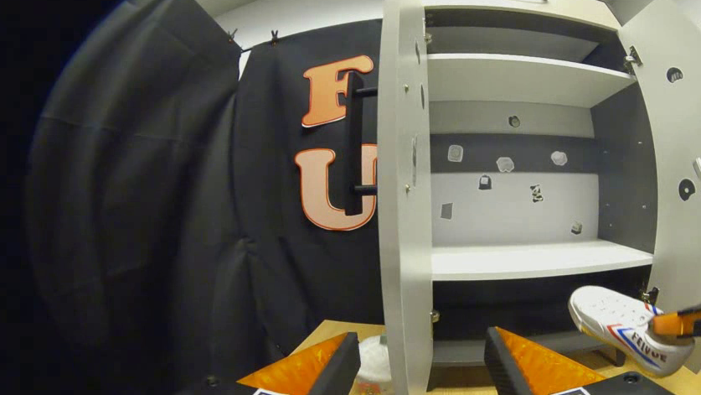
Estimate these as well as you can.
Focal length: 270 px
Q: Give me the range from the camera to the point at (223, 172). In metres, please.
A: The distance from the camera to the point at (223, 172) is 0.871 m.
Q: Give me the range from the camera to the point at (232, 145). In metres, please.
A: The distance from the camera to the point at (232, 145) is 0.938 m.
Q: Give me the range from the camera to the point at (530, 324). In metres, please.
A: The distance from the camera to the point at (530, 324) is 0.412 m.
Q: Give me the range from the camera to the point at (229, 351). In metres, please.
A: The distance from the camera to the point at (229, 351) is 0.689 m.
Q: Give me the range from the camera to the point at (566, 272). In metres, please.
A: The distance from the camera to the point at (566, 272) is 0.310 m.
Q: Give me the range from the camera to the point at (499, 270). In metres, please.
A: The distance from the camera to the point at (499, 270) is 0.367 m.
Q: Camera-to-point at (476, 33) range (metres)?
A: In this image, the depth of the point at (476, 33) is roughly 0.518 m.
